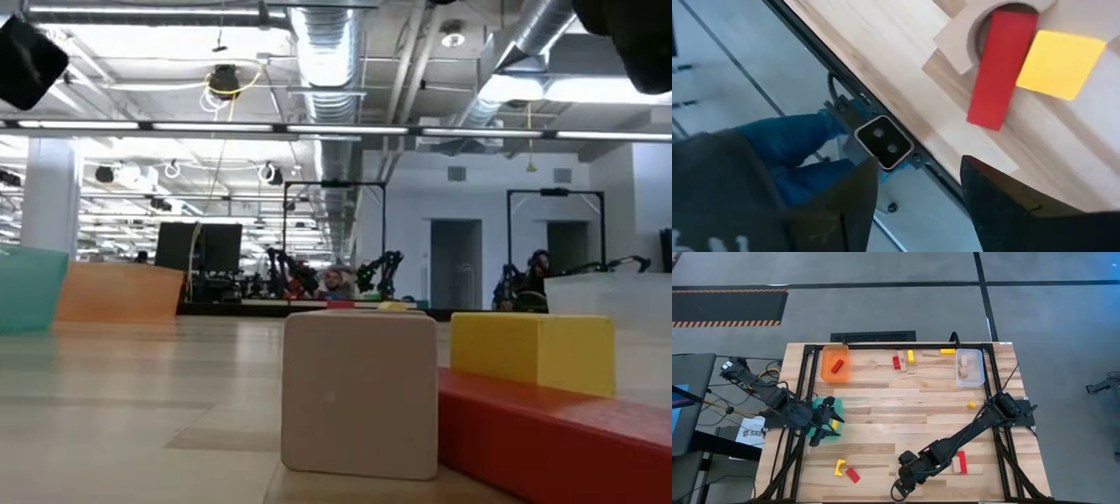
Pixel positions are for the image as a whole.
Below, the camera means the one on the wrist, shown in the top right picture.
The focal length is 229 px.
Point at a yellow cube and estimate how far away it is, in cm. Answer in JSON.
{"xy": [1060, 63], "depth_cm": 11.3}
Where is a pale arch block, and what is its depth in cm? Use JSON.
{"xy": [959, 42], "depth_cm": 13.5}
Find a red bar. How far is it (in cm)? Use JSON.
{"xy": [1001, 70], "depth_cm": 13.6}
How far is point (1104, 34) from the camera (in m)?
0.12
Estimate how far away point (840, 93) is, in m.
0.23
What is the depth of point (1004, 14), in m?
0.12
